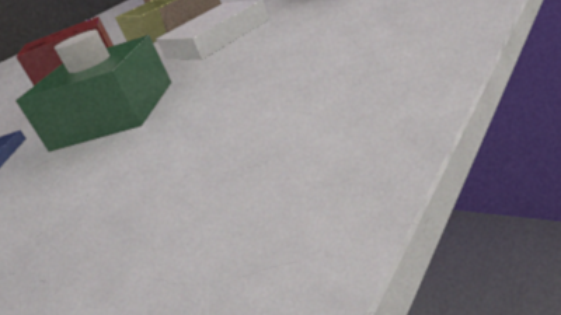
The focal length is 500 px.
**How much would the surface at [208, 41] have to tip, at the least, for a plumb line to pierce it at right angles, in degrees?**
89 deg.

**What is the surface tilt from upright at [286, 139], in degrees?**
90 deg.

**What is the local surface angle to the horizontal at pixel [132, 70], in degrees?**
90 deg.

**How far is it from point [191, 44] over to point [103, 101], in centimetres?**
16 centimetres.

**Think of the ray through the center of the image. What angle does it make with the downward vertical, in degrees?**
61 deg.

